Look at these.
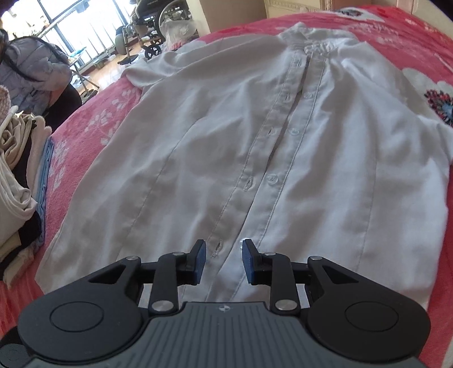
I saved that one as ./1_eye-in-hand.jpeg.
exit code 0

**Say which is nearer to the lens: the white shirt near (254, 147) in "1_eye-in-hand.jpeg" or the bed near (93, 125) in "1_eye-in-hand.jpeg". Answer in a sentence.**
The white shirt is nearer the lens.

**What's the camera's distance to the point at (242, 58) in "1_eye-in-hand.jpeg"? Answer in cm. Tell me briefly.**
About 28 cm from the camera.

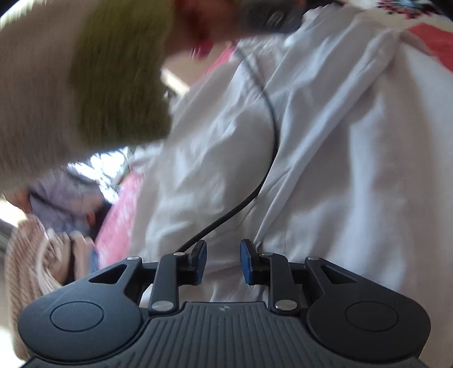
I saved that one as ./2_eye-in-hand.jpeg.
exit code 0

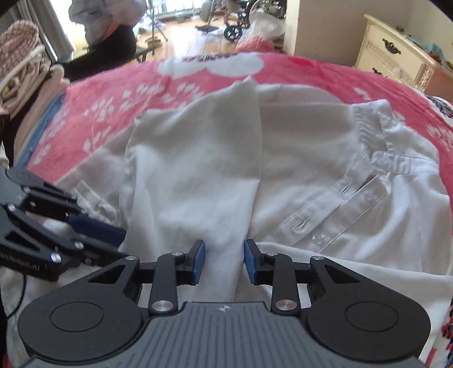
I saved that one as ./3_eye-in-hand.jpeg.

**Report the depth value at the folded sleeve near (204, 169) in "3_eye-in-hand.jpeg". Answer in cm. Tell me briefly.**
20 cm from the camera.

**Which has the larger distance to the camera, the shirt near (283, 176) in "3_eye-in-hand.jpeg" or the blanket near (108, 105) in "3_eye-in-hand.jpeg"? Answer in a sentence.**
The blanket is the farther one.

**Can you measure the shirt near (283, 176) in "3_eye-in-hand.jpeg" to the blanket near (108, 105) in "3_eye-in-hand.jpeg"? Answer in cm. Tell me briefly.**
Just about 28 cm.

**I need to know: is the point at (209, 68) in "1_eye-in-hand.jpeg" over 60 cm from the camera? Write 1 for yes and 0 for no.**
0

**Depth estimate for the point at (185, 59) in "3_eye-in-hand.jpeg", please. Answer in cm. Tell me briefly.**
About 32 cm.

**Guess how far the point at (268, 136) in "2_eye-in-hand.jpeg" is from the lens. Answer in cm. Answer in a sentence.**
I'd estimate 18 cm.

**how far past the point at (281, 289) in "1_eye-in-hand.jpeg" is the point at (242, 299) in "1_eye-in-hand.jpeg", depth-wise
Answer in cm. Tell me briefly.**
8 cm farther.

